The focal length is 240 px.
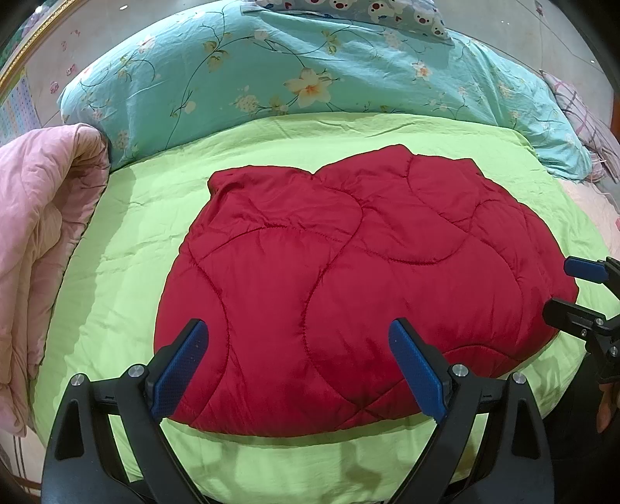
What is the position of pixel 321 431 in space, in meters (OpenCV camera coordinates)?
(0.017, 0.137, 0.148)

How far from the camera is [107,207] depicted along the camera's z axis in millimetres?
400

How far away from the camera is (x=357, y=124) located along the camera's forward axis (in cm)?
48.3

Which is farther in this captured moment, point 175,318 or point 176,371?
point 175,318

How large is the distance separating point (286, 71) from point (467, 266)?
494 mm

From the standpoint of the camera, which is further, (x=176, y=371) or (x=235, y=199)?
(x=235, y=199)

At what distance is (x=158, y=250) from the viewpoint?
324 millimetres

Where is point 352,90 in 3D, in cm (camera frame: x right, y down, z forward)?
(12.1, -37.4, 44.3)

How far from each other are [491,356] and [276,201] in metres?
0.25

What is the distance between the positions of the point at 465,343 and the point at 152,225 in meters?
0.46

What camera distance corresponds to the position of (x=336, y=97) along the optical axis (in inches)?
17.99

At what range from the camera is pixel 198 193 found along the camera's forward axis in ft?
1.31

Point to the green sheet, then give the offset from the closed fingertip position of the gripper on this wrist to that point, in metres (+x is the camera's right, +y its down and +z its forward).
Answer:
[128,248], offset (-0.293, -0.046, 0.202)

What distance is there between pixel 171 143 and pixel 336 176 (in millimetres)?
432

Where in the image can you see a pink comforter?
(39, 240)

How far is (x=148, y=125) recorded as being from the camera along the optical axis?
40.7cm

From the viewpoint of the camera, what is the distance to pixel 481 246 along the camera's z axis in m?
0.17

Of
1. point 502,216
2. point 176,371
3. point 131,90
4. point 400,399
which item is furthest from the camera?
point 131,90

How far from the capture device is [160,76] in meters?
0.33

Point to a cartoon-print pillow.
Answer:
(371, 12)

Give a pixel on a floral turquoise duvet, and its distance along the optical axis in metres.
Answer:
(271,73), 0.399 metres
